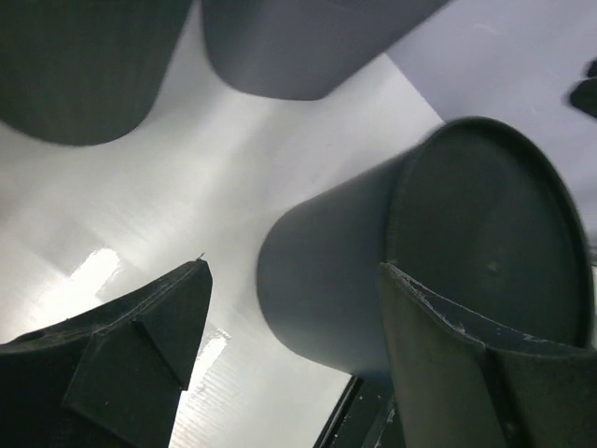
Input: how far r the fingers from the container seen at x=291, y=270
(in centimetres)
Output: Roughly 21.8 centimetres
